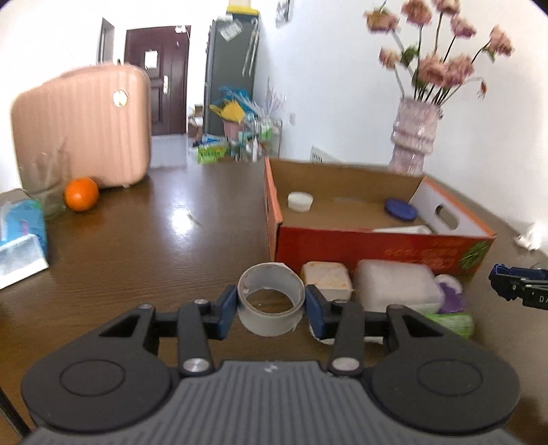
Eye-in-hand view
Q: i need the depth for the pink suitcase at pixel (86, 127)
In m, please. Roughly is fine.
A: About 0.34 metres from the camera.
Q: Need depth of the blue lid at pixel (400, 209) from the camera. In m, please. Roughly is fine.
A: Its depth is about 0.44 metres.
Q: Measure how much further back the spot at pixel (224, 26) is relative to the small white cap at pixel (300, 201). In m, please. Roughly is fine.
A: That's about 1.80 metres.
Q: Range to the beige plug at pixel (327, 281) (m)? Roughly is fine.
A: Approximately 0.23 metres.
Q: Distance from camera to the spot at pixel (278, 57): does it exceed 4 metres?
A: Nope.
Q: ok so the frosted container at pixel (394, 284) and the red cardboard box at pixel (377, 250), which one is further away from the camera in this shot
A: The red cardboard box.
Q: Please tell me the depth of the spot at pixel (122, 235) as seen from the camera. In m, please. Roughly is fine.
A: About 0.32 metres from the camera.
